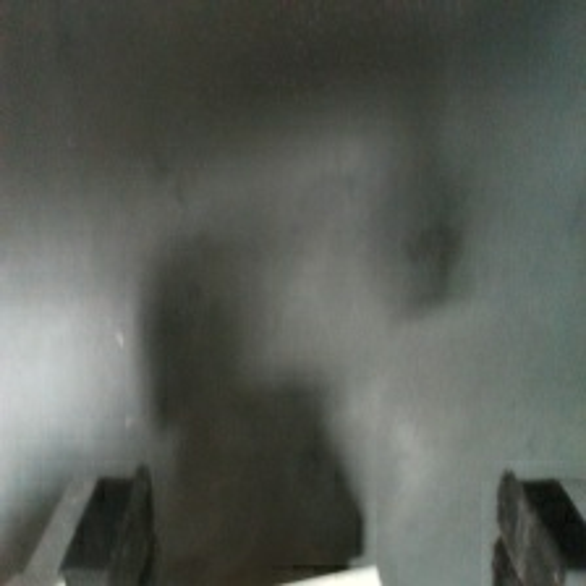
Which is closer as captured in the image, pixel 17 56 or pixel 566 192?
pixel 17 56

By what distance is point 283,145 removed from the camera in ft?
0.28

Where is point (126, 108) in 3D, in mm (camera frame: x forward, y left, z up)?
(78, 32, 19)

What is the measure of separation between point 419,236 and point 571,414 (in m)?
0.06

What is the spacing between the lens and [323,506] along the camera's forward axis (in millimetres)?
108

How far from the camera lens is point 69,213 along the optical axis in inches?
3.17

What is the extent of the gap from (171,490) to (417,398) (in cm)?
6.2

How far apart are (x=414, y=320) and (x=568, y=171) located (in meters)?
0.04

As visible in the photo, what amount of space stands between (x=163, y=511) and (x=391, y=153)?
2.80 inches

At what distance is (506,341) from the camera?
105 mm

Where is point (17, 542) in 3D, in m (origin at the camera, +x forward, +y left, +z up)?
(0.096, 0.065, -0.033)

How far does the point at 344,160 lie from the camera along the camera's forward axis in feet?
0.28

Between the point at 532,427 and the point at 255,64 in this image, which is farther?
the point at 532,427

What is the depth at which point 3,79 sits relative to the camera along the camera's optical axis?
0.240 ft

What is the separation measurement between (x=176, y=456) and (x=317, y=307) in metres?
0.04

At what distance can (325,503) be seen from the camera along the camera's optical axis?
108 millimetres

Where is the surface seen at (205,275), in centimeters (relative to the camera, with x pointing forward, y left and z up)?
(8.8, 2.0, 0.1)

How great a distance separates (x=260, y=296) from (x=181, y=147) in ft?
0.08

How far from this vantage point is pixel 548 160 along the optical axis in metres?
0.10

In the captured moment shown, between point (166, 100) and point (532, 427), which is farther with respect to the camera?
point (532, 427)

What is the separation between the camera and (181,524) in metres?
0.10
